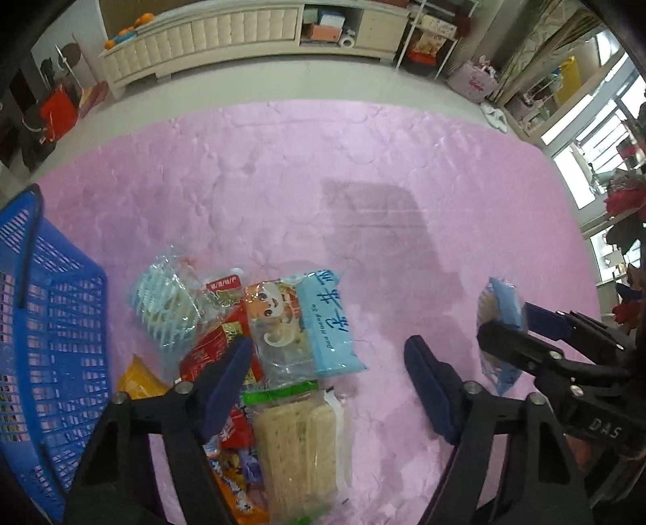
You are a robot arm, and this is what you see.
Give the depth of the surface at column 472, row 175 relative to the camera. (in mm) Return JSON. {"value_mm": 283}
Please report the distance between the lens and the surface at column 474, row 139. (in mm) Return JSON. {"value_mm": 311}
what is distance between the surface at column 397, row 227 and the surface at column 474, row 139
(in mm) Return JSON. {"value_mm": 251}
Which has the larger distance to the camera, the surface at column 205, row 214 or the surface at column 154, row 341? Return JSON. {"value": "surface at column 205, row 214"}
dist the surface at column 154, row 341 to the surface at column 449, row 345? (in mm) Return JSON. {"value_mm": 272}
